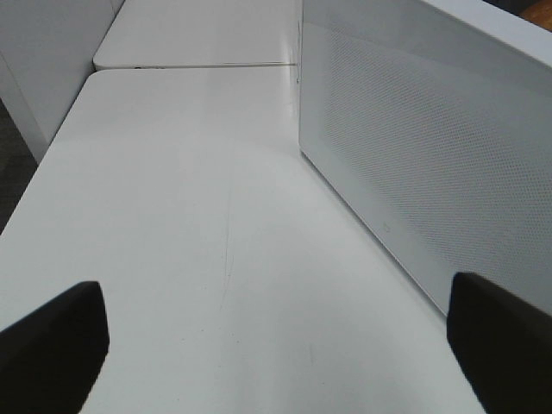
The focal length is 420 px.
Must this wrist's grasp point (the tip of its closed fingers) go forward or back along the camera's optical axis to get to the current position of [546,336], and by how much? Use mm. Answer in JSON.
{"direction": "back", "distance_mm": 37}

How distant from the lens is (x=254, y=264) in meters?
0.44

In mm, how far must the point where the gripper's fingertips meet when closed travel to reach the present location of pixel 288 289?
307

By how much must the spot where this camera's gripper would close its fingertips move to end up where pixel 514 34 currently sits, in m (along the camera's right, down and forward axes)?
(0.132, -0.116, 0.115)

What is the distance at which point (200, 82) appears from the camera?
669mm

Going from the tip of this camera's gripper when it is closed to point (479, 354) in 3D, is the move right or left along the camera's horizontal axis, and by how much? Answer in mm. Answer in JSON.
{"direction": "right", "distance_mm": 50}

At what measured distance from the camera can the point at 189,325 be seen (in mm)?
398

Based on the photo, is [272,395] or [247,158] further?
[247,158]

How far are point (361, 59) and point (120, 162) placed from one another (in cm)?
34.3

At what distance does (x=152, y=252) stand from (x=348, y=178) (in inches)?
8.86

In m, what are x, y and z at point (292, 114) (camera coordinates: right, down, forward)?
(0.026, -0.106, 0.607)

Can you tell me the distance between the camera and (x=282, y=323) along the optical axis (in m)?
0.40

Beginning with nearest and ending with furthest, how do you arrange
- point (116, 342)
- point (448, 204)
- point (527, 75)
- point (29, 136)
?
point (527, 75), point (448, 204), point (116, 342), point (29, 136)

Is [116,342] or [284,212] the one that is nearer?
[116,342]

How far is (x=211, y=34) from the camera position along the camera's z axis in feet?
2.52

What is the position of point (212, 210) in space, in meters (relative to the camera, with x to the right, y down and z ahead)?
(-0.072, 0.025, 0.492)

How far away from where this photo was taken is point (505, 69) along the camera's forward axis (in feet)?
0.78

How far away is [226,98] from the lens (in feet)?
2.09

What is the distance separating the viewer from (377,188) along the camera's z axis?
16.21 inches

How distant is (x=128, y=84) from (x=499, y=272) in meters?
0.58

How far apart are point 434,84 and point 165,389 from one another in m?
0.32

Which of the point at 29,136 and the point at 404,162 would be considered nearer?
the point at 404,162

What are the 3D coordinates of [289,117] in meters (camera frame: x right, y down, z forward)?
(0.021, -0.100, 0.603)

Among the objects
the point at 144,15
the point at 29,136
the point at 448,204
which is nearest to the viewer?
the point at 448,204

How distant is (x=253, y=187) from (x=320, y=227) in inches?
3.88

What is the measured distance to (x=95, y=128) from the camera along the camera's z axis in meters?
0.60

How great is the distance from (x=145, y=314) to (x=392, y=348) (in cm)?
22.9
